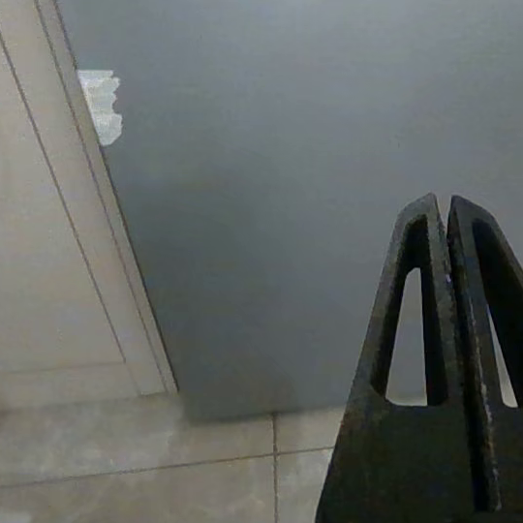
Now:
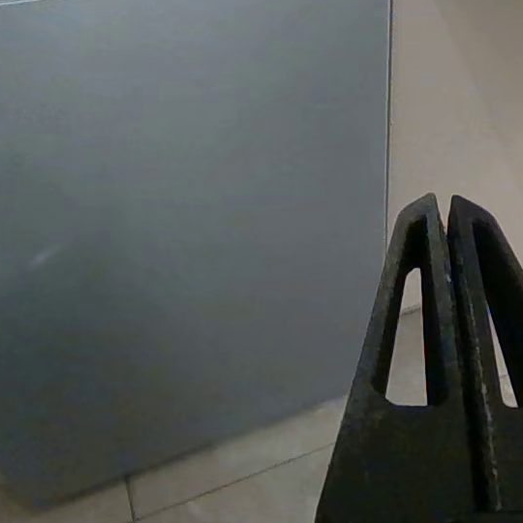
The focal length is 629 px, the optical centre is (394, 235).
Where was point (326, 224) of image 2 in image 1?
[508, 216]
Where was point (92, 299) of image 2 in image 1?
[288, 244]
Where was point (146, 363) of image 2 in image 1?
[317, 313]
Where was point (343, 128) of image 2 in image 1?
out of view
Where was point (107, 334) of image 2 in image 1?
[291, 278]
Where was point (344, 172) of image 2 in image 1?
out of view
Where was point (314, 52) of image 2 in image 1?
out of view
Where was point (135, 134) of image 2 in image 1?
[359, 100]
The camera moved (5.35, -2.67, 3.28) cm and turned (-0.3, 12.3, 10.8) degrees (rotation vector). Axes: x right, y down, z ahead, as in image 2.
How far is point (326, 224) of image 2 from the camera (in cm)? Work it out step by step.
Match in image 1: (508, 216)
Lens distortion: small
Without the rotation = (508, 216) rotated by (0.3, -12.3, -10.8) degrees = (367, 205)
Parallax in x = 367 - 326 = 41 px
Pixels from centre = 367 - 394 = -27 px
Depth = (focal length × move right - pixels from centre × move ahead) / parallax = (629 × 5.35 - (-27) × 3.28) / 41 = (3365.15 - (-88.56)) / 41 = 3453.71 / 41 = 84.2 cm
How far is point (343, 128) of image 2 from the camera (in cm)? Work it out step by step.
Match in image 1: out of view, so can't triangulate
Estimated depth ≈ 77.2 cm
